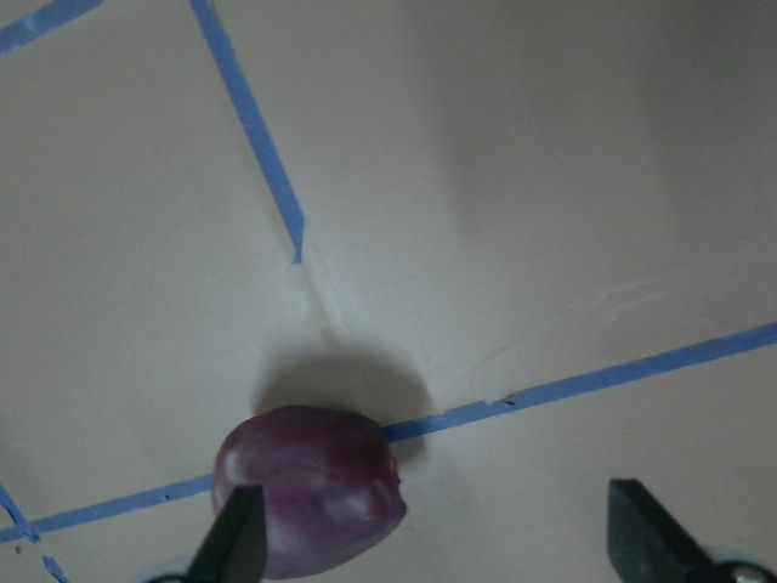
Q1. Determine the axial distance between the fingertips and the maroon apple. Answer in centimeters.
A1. 8.3

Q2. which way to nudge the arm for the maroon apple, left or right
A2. left

